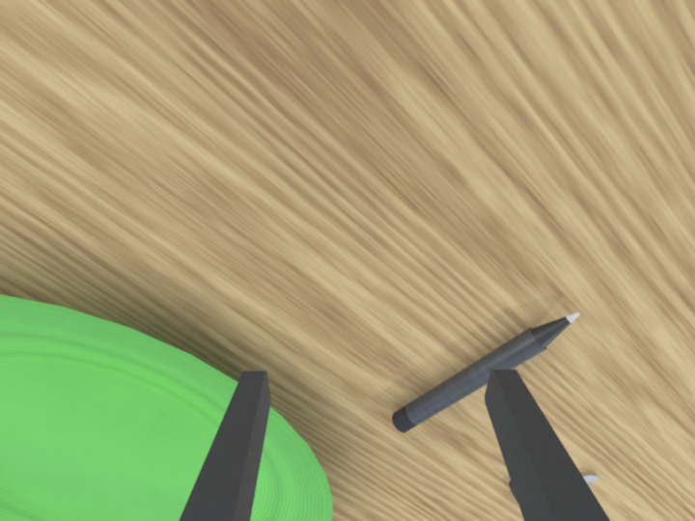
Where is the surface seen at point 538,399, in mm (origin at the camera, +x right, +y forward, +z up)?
(82, 181, -60)

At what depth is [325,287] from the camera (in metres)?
0.152

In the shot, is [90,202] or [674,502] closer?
[90,202]

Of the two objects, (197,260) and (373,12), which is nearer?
(373,12)

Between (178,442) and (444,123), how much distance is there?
18.6cm

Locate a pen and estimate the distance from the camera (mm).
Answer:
(479, 373), 162 mm

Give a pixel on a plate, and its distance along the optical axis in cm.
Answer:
[124,425], 19.6 cm

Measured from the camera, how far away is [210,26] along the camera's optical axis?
0.107m

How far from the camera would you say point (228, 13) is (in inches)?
4.16

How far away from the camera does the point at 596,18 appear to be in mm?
103

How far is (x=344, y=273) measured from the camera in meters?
0.148

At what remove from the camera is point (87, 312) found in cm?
16.3

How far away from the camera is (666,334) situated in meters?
0.158

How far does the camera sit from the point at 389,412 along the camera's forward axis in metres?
0.189

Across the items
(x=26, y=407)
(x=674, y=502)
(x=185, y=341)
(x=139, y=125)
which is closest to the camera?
(x=139, y=125)

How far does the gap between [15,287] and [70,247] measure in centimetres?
3.4

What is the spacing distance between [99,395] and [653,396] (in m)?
0.238

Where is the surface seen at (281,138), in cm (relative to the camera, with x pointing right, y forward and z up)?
(-1.9, 12.3, 3.6)

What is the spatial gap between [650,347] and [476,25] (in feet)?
0.451
